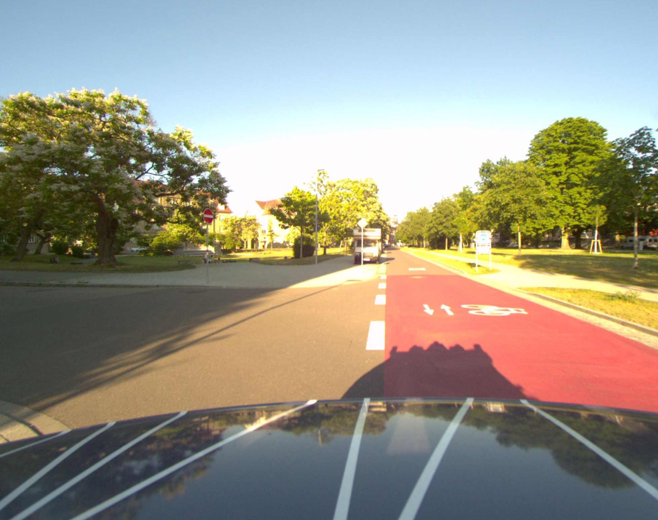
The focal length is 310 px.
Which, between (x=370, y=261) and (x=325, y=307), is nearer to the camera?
(x=325, y=307)

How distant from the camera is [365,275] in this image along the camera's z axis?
16.6 metres

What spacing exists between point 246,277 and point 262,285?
9.82ft

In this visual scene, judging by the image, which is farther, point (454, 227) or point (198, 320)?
point (454, 227)

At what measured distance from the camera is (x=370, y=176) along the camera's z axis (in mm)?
62127

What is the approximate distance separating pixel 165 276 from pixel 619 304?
17.6 metres

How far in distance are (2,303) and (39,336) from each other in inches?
209

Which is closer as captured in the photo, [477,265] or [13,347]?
[13,347]

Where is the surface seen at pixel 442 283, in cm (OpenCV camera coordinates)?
(479, 96, 1213)

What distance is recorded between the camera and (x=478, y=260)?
23407 millimetres

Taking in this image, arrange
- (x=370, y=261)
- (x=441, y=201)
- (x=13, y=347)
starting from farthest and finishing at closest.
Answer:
(x=441, y=201) > (x=370, y=261) > (x=13, y=347)

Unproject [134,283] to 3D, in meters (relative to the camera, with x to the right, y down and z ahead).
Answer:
(-7.92, 0.93, 13.95)

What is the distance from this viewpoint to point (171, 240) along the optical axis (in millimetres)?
66296

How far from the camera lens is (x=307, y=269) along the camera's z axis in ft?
63.3

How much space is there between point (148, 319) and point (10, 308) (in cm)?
461

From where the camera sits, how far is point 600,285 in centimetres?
951

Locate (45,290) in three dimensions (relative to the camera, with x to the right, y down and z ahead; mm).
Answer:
(-10678, 1125, 13340)

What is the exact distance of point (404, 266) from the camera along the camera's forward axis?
2086 cm

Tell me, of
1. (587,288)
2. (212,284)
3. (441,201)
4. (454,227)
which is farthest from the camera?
(441,201)

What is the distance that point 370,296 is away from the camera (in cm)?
941

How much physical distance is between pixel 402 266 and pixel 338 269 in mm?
5106

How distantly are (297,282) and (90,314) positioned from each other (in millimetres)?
7050

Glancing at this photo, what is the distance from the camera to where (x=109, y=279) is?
15574 millimetres
